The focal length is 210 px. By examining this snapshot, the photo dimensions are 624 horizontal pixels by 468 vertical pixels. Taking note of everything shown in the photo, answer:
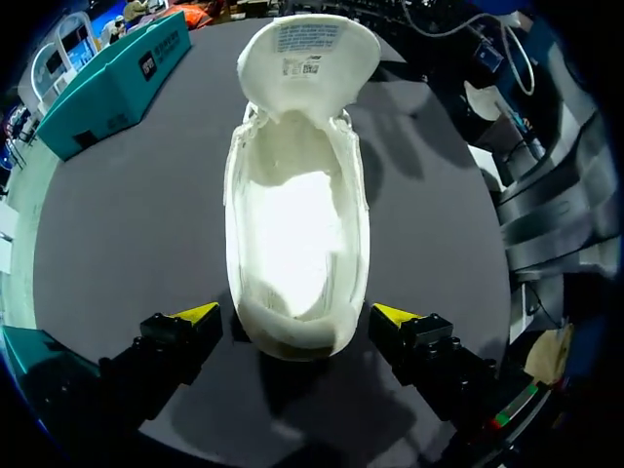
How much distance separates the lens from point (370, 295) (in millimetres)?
192

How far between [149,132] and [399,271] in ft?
1.327

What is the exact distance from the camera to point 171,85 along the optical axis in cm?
26.9

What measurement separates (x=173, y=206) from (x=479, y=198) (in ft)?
1.439

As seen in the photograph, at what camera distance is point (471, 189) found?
0.810 ft

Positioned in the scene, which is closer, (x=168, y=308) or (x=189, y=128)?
(x=168, y=308)

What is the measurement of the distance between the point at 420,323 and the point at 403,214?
173mm

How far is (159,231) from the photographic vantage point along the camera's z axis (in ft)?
0.625

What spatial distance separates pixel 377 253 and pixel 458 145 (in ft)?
0.932

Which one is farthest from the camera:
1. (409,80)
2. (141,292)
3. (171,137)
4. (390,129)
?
(409,80)

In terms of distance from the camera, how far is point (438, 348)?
57mm

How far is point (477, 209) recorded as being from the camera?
238 mm

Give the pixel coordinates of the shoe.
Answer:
(297, 224)

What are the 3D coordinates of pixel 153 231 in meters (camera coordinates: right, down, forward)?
(-0.173, -0.002, 0.189)

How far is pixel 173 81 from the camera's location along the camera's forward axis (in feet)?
0.899

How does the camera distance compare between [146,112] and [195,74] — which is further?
[195,74]

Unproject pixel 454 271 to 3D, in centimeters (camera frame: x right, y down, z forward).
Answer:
(18.8, 4.8, 20.6)

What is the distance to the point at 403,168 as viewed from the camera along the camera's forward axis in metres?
0.241
